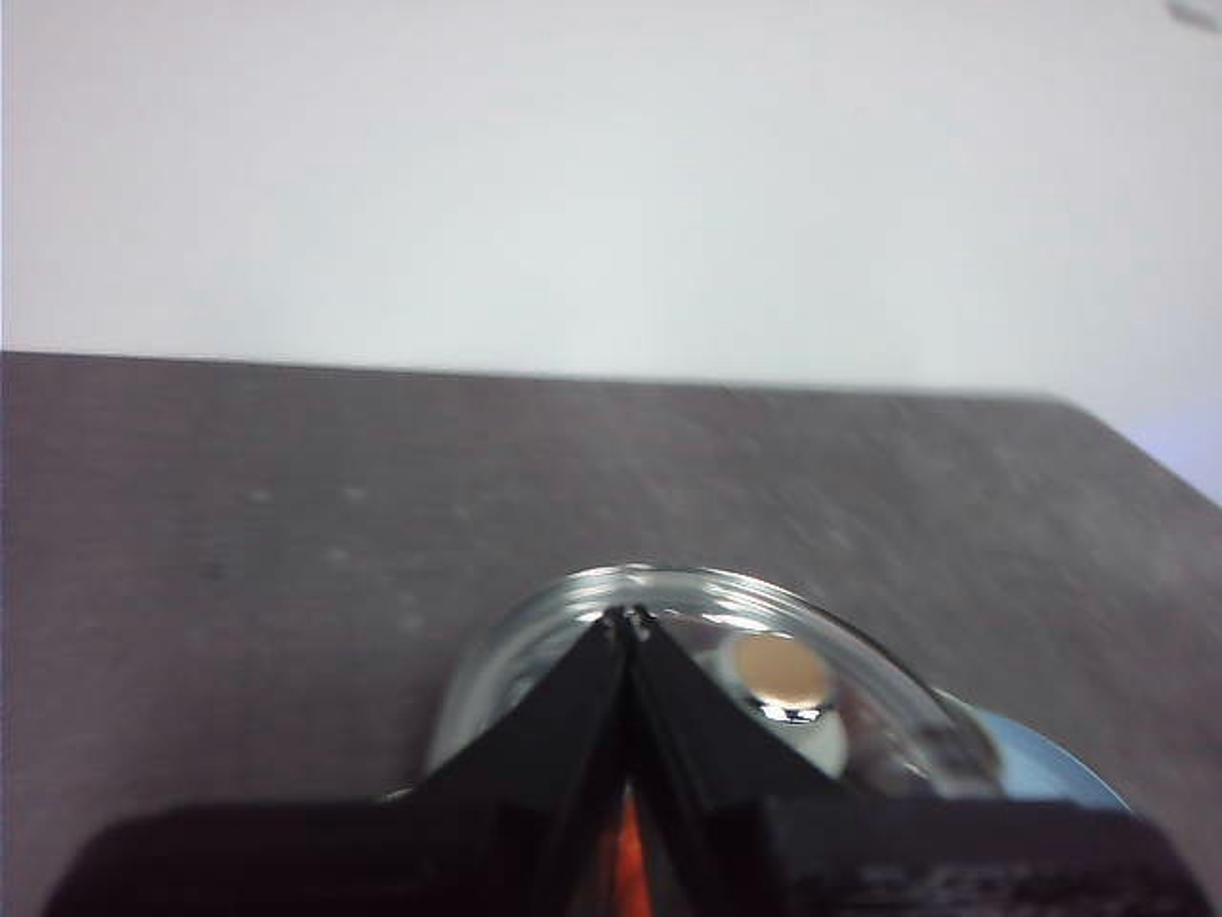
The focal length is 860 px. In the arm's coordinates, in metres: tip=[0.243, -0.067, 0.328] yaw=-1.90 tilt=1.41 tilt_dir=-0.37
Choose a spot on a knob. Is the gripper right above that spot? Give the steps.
Knob: at (781, 669)
Where the gripper would land: below the picture
Gap right in the picture ≈ 0.085 m
Gap up in the picture ≈ 0.134 m
Picture right, in the arm's axes = (cos(yaw), sin(yaw)) = (cos(-1.90), sin(-1.90)) = (-0.323, -0.946)
Picture up, in the arm's axes = (-sin(yaw), cos(yaw)) = (0.946, -0.323)
Move = gap right × picture right + gap up × picture up = 0.085 × (-0.323, -0.946) + 0.134 × (0.946, -0.323) = (0.099, -0.124) m
New position = tip + move = (0.243, -0.067) + (0.099, -0.124) = (0.342, -0.191) m
Length of the move = √(0.099² + (-0.124)²) = 0.159 m
Lined up (within 0.02 m)? 0.159 ≥ 0.02, so no
